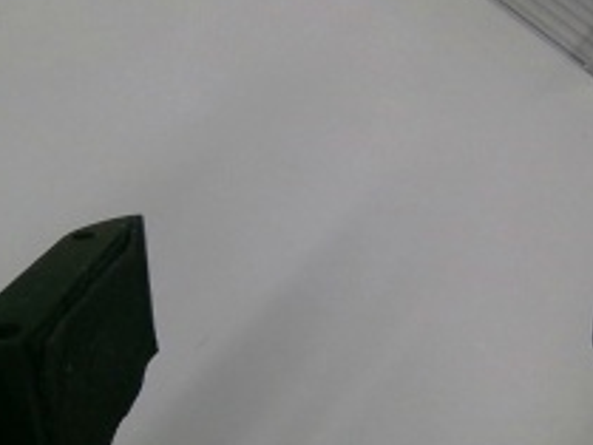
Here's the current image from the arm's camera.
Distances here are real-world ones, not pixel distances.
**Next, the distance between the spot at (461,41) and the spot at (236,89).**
Close to 0.114 m.

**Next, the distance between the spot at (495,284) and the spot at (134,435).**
Close to 0.145 m.

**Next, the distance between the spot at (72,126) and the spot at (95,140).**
Close to 0.010 m.

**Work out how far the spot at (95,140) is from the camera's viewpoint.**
About 0.241 m.

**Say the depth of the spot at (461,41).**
It's roughly 0.297 m from the lens.

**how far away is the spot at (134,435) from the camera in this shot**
Roughly 0.196 m from the viewpoint.

